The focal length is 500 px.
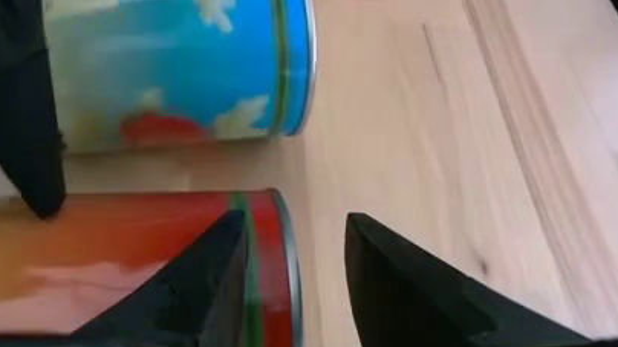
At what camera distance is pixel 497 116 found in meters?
0.204

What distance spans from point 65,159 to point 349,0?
5.33 inches

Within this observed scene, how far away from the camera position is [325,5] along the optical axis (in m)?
0.213

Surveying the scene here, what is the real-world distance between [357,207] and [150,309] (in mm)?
119

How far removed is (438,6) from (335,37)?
0.172 feet

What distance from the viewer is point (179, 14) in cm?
12.2

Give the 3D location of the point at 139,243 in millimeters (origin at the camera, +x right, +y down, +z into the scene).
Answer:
(-33, 14, 95)

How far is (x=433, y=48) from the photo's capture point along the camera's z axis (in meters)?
0.214

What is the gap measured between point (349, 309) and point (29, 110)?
0.112 metres

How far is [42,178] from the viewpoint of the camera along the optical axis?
0.095 meters

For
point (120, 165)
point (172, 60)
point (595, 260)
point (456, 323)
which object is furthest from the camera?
point (595, 260)

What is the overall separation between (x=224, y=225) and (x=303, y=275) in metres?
0.071

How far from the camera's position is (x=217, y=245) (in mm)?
87

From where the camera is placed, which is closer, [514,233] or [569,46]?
[514,233]

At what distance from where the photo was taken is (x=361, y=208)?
0.578ft

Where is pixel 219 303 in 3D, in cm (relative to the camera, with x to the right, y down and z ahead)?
(-1.3, 1.9, 7.2)

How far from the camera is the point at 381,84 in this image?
0.200 m

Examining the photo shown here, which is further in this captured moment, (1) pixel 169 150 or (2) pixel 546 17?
(2) pixel 546 17

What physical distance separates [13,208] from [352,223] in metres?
0.072

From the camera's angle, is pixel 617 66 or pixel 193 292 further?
pixel 617 66

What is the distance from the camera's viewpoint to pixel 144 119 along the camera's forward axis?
0.131 m

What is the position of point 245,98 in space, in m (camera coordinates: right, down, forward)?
(-0.018, -0.021, 0.135)

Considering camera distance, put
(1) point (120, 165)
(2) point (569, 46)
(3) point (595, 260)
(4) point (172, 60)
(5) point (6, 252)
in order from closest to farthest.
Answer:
(5) point (6, 252)
(4) point (172, 60)
(1) point (120, 165)
(3) point (595, 260)
(2) point (569, 46)
